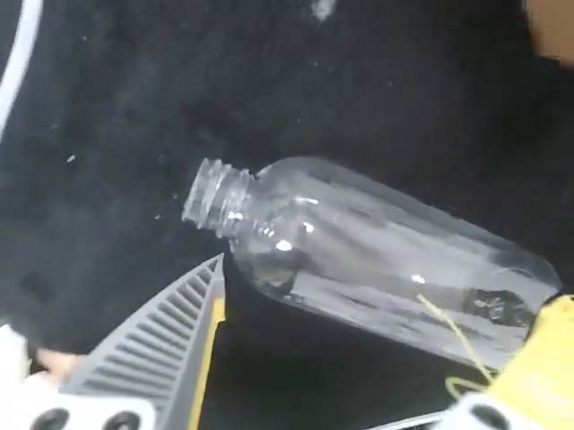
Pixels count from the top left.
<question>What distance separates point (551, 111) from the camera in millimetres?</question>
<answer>About 130 millimeters.</answer>
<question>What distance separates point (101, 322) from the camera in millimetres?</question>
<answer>About 170 millimeters.</answer>
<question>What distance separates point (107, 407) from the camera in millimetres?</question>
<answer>About 72 millimeters.</answer>
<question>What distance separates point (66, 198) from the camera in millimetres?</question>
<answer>About 143 millimeters.</answer>
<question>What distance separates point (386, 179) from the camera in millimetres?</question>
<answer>About 141 millimeters.</answer>
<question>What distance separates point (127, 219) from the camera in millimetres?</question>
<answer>About 147 millimeters.</answer>
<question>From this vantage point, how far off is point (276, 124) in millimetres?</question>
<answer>131 millimeters from the camera.</answer>
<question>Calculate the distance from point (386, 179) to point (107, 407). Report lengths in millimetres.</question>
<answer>Straight line: 107 millimeters.</answer>
